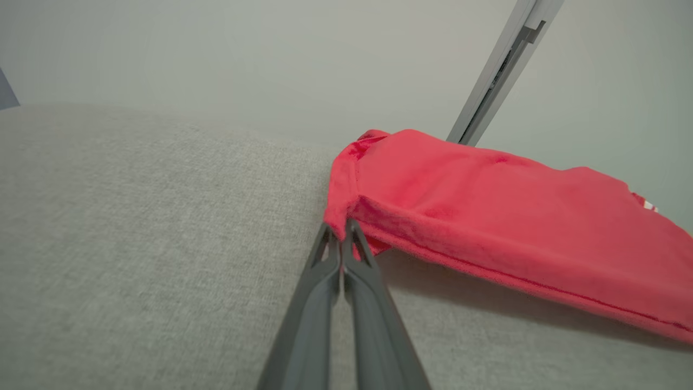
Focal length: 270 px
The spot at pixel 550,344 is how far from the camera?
Approximately 13.0cm.
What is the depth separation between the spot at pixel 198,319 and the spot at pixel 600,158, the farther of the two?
Roughly 46.2cm farther from the camera.
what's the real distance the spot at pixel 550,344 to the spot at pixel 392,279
Just about 8.7cm.
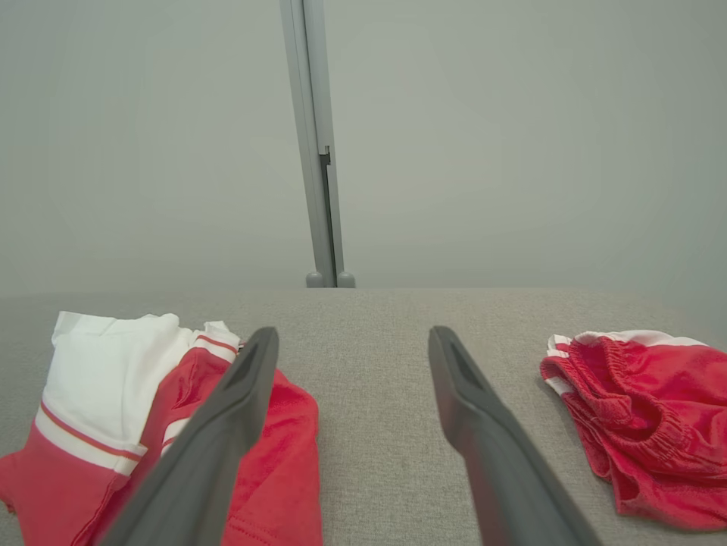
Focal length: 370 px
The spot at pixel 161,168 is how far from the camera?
Approximately 77.3cm.
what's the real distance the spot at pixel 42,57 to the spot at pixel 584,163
Just about 104.1cm.
